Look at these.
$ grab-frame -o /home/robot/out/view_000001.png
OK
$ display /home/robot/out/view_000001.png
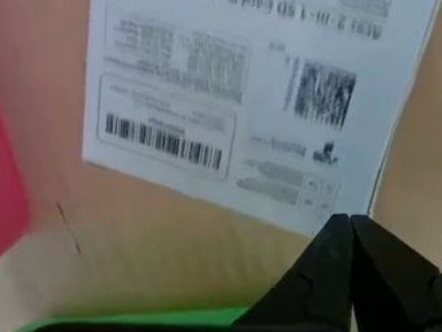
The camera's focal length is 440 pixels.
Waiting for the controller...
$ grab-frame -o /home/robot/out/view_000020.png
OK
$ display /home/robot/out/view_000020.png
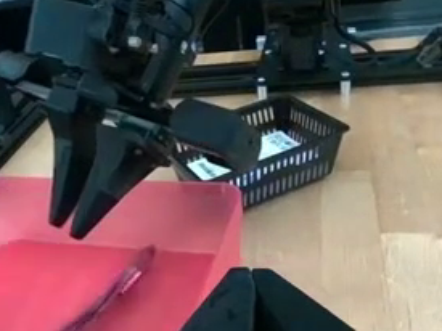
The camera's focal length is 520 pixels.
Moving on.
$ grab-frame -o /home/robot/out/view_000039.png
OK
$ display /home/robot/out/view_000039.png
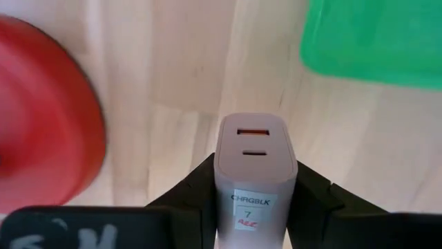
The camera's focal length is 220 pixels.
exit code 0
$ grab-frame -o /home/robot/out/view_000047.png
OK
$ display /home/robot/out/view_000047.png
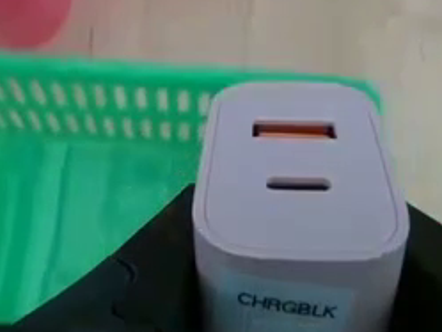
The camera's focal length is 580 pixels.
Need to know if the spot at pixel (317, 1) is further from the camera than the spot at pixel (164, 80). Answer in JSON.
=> {"result": true}
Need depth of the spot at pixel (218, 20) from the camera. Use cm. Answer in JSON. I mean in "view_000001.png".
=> {"result_cm": 11.1}
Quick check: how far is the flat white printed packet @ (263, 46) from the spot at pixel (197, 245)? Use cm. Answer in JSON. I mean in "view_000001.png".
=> {"result_cm": 7.3}
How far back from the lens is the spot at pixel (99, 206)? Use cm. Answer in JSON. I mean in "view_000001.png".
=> {"result_cm": 16.2}
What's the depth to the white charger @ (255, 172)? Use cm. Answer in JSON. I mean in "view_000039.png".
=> {"result_cm": 7.0}
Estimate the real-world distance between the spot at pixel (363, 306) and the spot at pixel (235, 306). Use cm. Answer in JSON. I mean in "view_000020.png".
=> {"result_cm": 31.2}
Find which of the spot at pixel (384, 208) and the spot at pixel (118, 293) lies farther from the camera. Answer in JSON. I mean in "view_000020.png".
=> {"result": "spot at pixel (384, 208)"}
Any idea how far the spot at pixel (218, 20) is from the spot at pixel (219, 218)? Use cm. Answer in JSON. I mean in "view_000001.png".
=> {"result_cm": 6.3}
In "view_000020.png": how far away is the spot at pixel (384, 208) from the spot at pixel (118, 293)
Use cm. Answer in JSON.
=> {"result_cm": 24.4}
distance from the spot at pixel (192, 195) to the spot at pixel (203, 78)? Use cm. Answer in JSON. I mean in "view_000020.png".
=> {"result_cm": 36.7}
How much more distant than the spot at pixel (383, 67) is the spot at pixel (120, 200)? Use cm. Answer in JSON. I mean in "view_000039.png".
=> {"result_cm": 4.6}
